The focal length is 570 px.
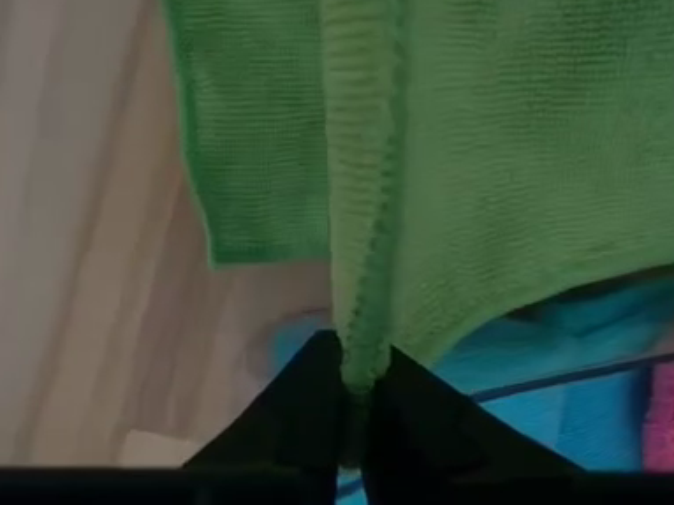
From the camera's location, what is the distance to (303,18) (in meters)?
0.16

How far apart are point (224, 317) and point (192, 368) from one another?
0.070 feet

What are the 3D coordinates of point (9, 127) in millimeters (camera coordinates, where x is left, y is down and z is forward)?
(95, -36, 160)

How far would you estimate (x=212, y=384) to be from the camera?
19.4cm

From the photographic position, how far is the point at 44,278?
0.566 ft

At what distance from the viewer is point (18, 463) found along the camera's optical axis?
0.18m

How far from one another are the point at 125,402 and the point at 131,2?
0.13 metres

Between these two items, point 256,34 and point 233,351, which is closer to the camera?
point 256,34

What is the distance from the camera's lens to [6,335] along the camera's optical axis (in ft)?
0.57

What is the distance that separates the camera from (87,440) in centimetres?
18.9

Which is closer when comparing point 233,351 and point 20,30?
point 20,30

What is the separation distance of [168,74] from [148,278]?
0.06 meters

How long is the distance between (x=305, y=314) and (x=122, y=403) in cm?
6.9

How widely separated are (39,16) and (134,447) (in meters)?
0.14

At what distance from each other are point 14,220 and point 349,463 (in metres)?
0.13

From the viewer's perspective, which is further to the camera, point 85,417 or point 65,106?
point 85,417

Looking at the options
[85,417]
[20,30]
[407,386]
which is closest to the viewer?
[407,386]

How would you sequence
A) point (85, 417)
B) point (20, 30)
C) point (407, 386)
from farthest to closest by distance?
point (85, 417), point (20, 30), point (407, 386)

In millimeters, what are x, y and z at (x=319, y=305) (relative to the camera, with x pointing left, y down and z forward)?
(6, 18, 196)

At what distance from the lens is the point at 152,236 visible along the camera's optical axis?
177 millimetres

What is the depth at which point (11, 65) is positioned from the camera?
6.15 inches

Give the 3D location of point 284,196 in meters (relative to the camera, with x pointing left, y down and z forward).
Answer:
(0.017, -0.017, 0.178)

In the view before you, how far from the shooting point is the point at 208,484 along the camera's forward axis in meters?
0.03
